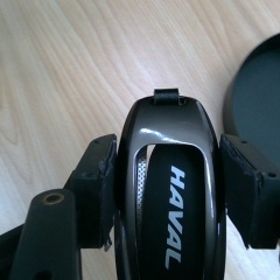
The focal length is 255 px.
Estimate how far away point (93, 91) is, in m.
0.24
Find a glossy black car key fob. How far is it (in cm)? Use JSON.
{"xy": [168, 187], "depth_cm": 8.4}
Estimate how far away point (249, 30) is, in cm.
25.3
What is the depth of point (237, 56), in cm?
24.6
